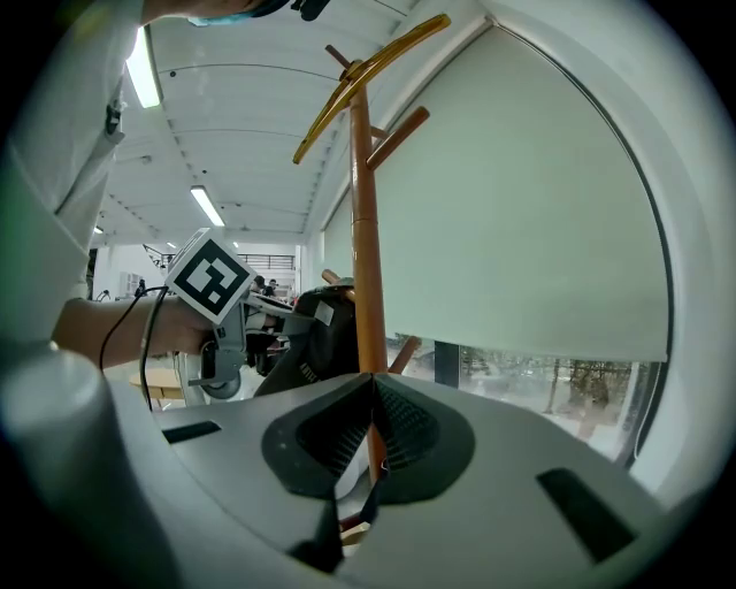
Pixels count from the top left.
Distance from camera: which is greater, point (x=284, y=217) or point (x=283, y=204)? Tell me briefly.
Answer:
Point (x=284, y=217) is more distant.
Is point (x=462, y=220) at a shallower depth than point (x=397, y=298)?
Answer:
yes
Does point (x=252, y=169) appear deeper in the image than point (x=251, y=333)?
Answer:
yes
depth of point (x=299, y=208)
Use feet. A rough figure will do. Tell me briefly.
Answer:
Somewhere near 9 feet.
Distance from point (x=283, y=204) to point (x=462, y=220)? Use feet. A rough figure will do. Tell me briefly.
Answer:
Close to 10 feet.
